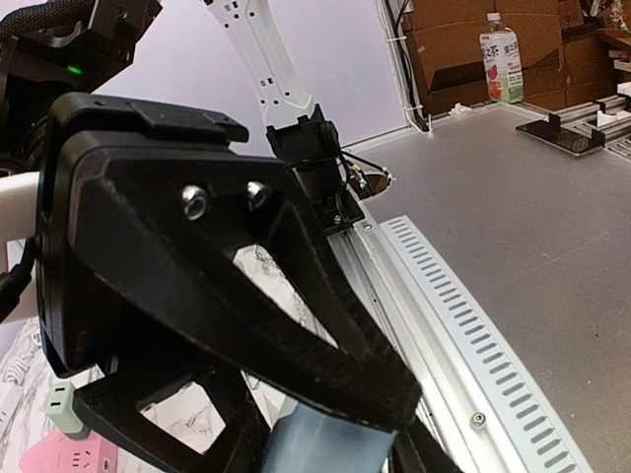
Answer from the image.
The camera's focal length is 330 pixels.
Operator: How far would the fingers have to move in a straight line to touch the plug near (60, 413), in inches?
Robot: 10.9
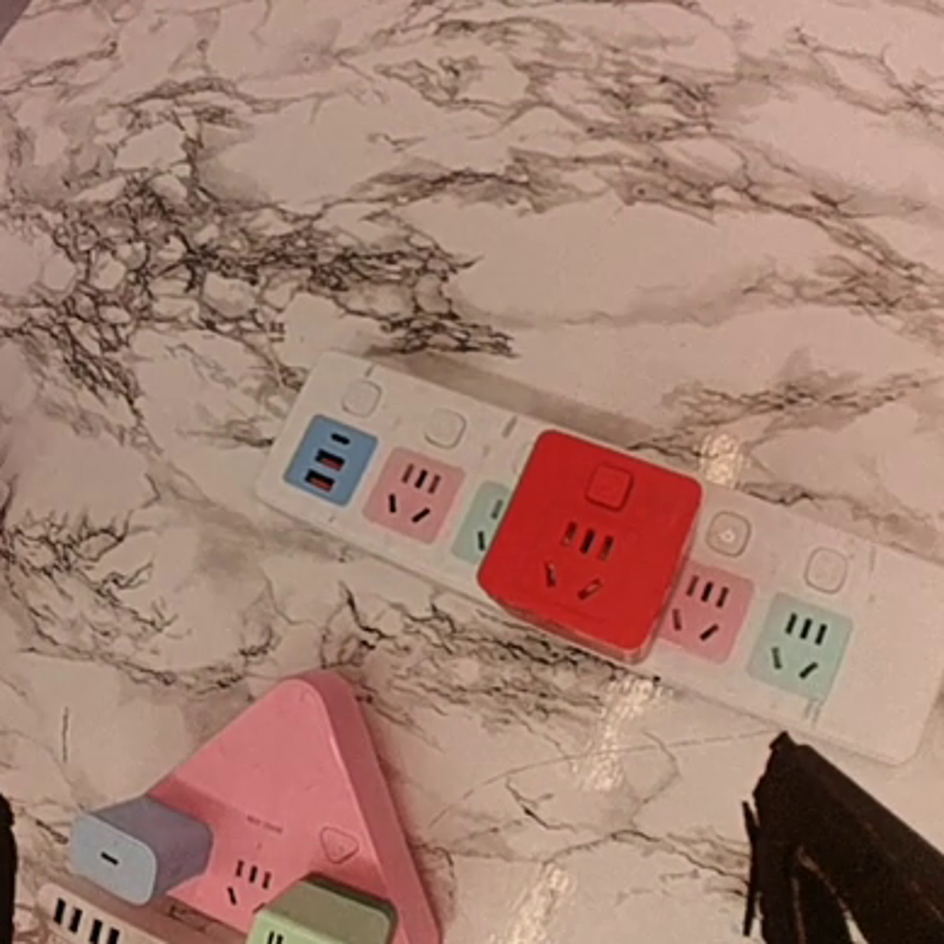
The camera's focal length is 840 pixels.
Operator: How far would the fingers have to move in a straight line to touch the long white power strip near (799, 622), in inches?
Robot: 9.7
